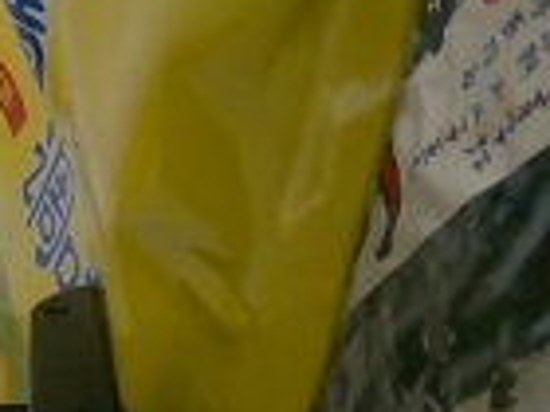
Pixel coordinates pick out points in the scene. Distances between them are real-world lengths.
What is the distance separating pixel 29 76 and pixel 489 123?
79mm

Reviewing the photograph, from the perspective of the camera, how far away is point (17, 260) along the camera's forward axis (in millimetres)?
124

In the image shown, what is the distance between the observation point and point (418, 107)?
17.2 cm

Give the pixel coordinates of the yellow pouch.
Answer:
[174, 119]

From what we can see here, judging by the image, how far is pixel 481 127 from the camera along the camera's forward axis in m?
0.154

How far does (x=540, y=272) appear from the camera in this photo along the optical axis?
0.450ft

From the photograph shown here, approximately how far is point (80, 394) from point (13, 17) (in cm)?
5.0

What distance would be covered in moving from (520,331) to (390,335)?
0.109 ft

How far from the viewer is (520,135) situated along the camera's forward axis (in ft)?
0.477

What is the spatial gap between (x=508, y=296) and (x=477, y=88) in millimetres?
37

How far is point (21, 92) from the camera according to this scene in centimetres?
11.1

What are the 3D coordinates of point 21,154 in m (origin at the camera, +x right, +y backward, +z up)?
(-0.035, -0.116, 0.007)

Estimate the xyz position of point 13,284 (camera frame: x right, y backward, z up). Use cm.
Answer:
(-4.1, -12.9, -1.2)

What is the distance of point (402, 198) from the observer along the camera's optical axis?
171 mm

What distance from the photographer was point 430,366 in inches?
6.18
